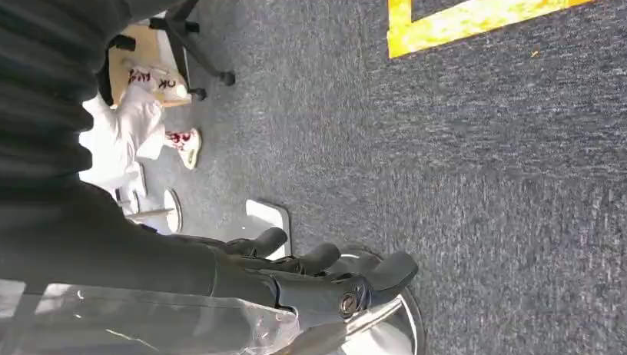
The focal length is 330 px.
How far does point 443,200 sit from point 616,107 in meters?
0.326

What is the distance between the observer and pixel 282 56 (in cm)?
112.9

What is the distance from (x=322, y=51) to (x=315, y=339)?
2.575 ft

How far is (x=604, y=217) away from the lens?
503 mm

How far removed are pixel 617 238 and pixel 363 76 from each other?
23.65 inches

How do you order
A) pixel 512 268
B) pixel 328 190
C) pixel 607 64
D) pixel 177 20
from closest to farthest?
pixel 607 64 < pixel 512 268 < pixel 328 190 < pixel 177 20

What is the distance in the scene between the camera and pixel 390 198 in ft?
2.749

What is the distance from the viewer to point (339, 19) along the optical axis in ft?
2.924

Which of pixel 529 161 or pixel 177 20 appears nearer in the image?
pixel 529 161

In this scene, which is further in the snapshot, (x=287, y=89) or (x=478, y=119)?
(x=287, y=89)

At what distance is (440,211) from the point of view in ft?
2.386

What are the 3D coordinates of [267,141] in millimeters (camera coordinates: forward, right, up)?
(1300, -178, 139)

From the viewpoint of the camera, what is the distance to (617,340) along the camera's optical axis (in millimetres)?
511

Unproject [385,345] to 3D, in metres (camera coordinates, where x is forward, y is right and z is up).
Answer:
(0.893, 0.195, -0.457)

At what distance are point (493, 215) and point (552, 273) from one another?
0.134 metres

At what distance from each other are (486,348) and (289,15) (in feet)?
3.452

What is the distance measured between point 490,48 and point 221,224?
5.186 ft

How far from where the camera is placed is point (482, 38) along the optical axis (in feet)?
1.990

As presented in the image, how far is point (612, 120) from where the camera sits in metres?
0.480

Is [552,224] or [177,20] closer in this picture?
[552,224]

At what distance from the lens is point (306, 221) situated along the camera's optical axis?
1164 millimetres

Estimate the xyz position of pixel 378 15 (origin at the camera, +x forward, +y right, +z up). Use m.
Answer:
(0.785, 0.153, 0.381)

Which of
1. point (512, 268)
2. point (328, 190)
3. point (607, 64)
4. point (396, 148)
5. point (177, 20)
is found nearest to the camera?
point (607, 64)
